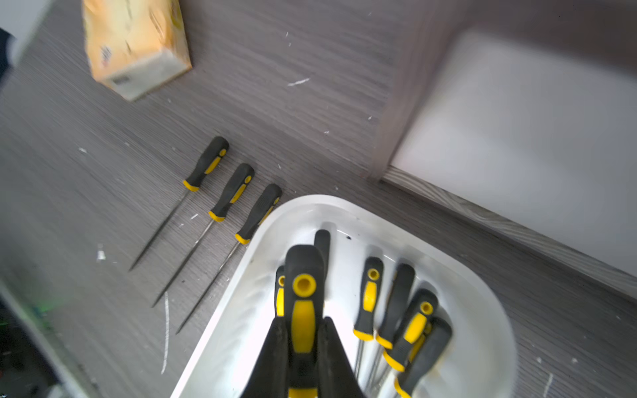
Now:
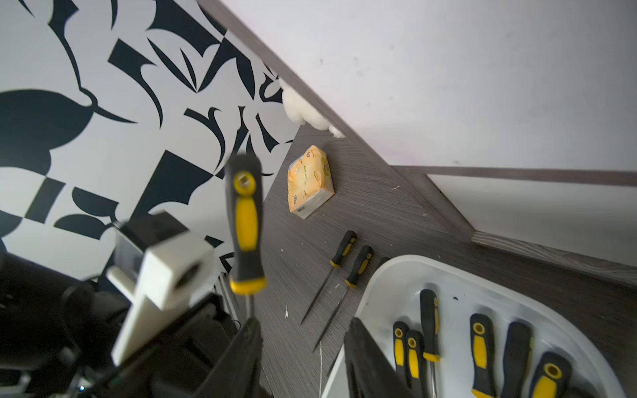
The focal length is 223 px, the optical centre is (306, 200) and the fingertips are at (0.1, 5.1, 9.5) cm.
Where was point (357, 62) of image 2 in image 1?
out of view
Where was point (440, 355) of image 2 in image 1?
[326, 298]
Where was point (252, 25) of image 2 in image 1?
out of view
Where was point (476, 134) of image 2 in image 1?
out of view
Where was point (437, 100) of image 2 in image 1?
out of view
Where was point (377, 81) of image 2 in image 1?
out of view
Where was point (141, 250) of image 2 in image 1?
out of view
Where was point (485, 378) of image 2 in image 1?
[369, 320]
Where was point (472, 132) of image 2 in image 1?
out of view
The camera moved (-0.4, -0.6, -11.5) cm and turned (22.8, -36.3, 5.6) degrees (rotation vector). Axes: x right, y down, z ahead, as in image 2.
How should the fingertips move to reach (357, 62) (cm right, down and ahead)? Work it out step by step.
Match in image 1: out of view, so can't triangulate
Estimated depth: about 7.9 cm
Right of the camera: about 1.8 cm
Down from the camera: about -4.6 cm
From the fingertips = (right, down, depth) - fingertips = (1.8, -4.6, 7.9) - (0.1, 5.1, 9.5) = (1.7, -9.7, -1.6) cm
Between the fingers? no
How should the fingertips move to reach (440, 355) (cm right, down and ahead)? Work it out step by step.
Match in image 1: (326, 298)
Lens distortion: small
Without the rotation = (326, 298) rotated by (-22.8, 36.3, -5.6) degrees = (590, 513)
Disparity in y = 513 - 355 = 158 px
Pixels from centre = 513 - 200 = 313 px
Depth = (focal length * move down - pixels from centre * move ahead) / disparity = (223 * (-0.6) - 313 * (-11.5)) / 158 = (-133.8 - (-3599.5)) / 158 = 3465.7 / 158 = 21.9 cm
Right of the camera: about 13.2 cm
Down from the camera: about 14.1 cm
From the fingertips = (right, down, depth) - fingertips = (13.2, 14.1, 21.9) - (0.1, 5.1, 9.5) = (13.1, 9.0, 12.4) cm
Between the fingers? no
